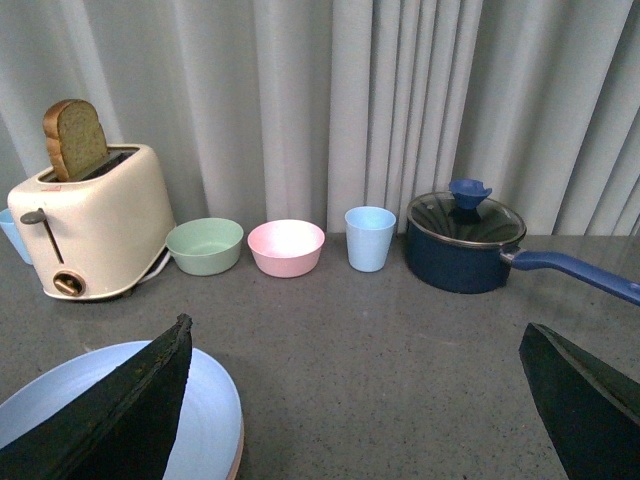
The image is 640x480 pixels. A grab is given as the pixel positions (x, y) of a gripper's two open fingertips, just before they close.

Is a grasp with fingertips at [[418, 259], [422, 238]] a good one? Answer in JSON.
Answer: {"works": false, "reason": "misses"}

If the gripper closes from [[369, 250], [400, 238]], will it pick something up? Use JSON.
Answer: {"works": false, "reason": "slips"}

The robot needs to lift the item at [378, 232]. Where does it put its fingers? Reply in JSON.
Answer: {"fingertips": [[337, 240], [398, 246]]}

